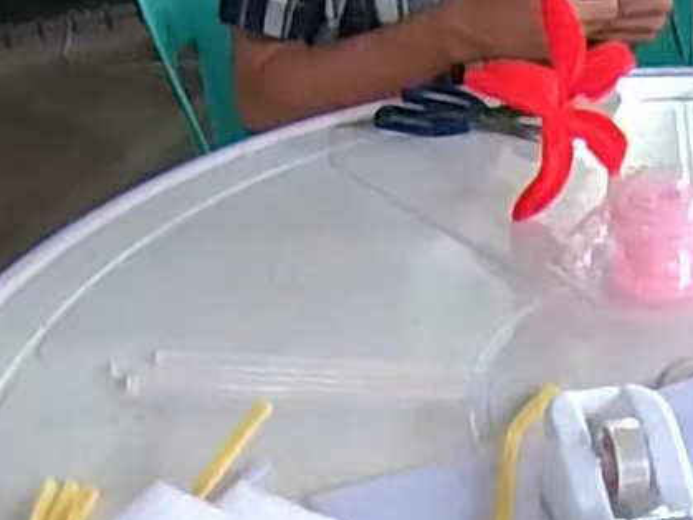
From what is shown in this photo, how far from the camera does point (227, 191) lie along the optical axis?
77.3 centimetres

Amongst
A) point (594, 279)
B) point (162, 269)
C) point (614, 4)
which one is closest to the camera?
point (594, 279)

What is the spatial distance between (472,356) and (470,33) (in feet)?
1.44

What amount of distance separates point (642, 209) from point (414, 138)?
241 millimetres

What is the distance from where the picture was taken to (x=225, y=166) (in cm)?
80.6

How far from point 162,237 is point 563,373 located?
284 millimetres

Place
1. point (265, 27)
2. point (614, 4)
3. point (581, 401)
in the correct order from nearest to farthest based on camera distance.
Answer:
point (581, 401) < point (614, 4) < point (265, 27)

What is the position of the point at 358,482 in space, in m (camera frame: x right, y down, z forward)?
(0.005, 0.102, 0.522)

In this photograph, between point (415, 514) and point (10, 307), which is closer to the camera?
point (415, 514)

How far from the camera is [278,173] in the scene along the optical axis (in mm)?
795

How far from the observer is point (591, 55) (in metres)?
0.71

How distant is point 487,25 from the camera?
95.7 centimetres

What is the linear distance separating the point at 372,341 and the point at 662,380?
0.515 feet

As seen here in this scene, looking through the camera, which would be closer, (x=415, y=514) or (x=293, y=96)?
(x=415, y=514)

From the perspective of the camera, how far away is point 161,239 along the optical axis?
2.390 ft

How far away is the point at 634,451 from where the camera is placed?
0.46 metres

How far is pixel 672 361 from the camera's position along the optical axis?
0.57m

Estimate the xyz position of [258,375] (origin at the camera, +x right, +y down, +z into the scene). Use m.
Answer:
(-0.047, 0.061, 0.607)

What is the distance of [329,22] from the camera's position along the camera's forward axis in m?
1.04

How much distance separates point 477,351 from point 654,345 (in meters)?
0.09

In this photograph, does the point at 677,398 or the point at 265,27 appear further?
the point at 265,27

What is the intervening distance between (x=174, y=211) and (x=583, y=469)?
378 mm

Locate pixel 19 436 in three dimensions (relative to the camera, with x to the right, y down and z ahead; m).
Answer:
(-0.163, 0.088, 0.570)
